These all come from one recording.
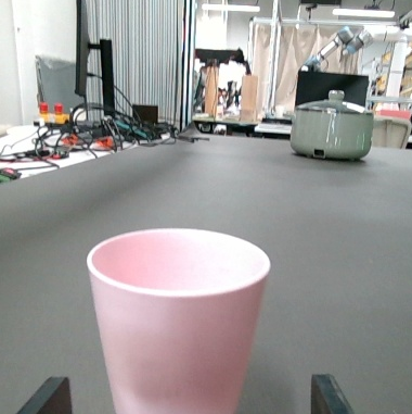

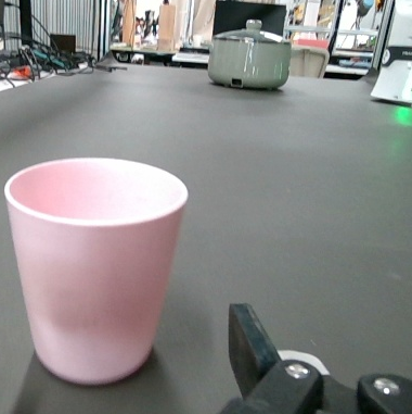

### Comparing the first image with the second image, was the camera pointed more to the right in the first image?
No.

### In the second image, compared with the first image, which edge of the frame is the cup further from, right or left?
Right.

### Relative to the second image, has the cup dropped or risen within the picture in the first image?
Dropped.

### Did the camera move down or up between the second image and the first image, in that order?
Up.

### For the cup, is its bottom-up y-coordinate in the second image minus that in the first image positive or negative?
Positive.

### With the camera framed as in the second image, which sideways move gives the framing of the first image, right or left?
Left.

